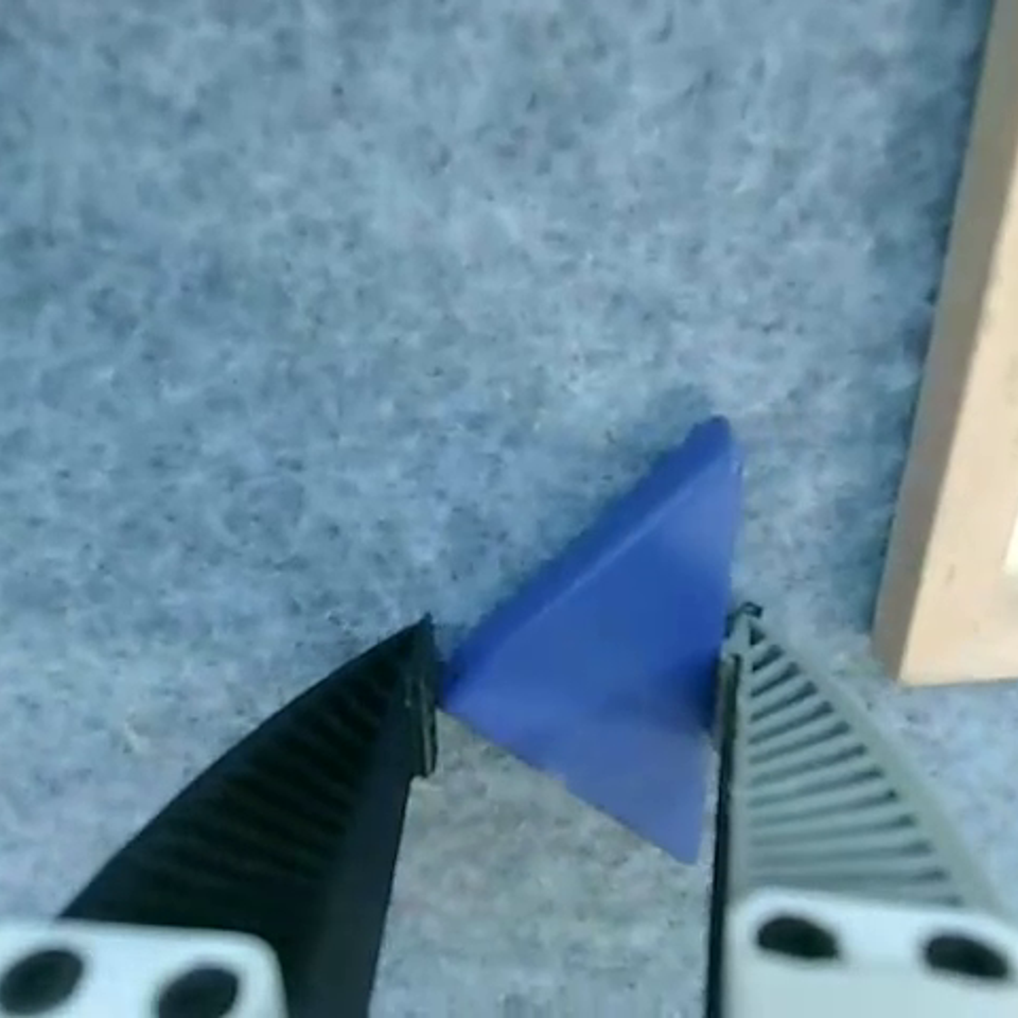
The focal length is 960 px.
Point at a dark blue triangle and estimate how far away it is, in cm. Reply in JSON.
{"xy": [586, 677], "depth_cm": 11.4}
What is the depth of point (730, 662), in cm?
11.2
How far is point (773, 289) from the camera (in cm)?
9.7
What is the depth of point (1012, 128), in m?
0.082
